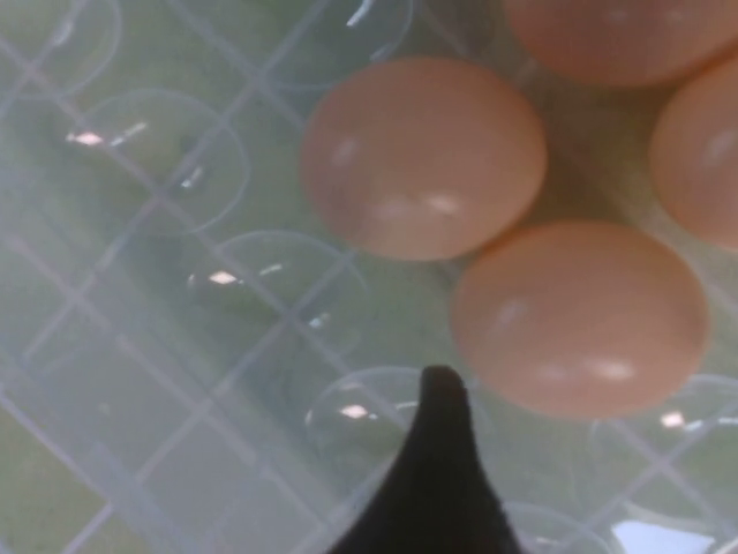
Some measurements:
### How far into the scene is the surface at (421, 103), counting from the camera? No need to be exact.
about 14 centimetres

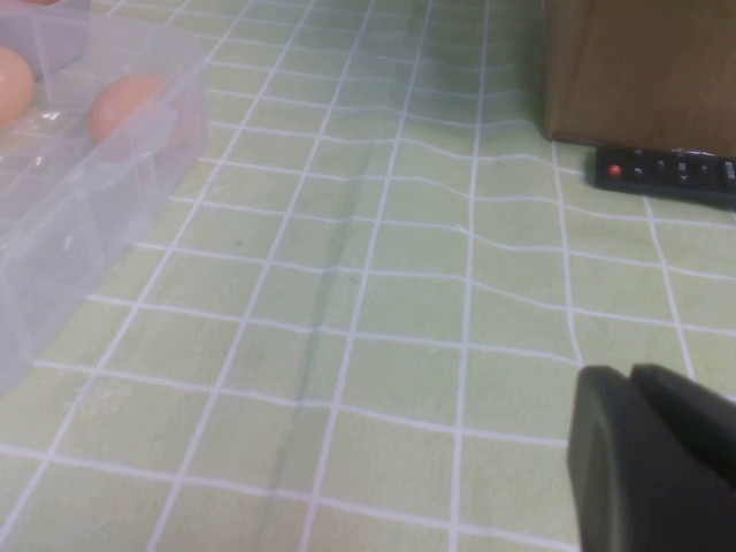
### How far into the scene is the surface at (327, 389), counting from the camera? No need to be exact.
about 27 centimetres

